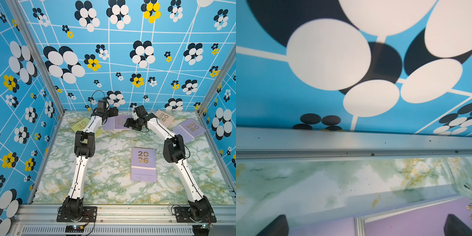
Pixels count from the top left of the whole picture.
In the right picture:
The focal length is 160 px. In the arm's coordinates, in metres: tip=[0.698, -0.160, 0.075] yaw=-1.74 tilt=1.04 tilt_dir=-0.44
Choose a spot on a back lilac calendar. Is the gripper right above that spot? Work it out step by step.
Back lilac calendar: at (411, 233)
Going straight down, the gripper lands at: (337, 224)
Error right in the image: about 0.075 m
Error up in the image: about -0.007 m
Image right, in the arm's axes = (cos(yaw), sin(yaw)) = (cos(-1.74), sin(-1.74)) = (-0.168, -0.986)
Image up, in the arm's axes = (-sin(yaw), cos(yaw)) = (0.986, -0.168)
Move = error right * image right + error up * image up = 0.075 * (-0.168, -0.986) + (-0.007) * (0.986, -0.168) = (-0.020, -0.073) m
Goal = tip + move = (0.698, -0.160) + (-0.020, -0.073) = (0.678, -0.233) m
Distance to move = sqrt((-0.020)^2 + (-0.073)^2) = 0.076 m
Lined up (within 0.02 m)? 0.076 >= 0.02, so no
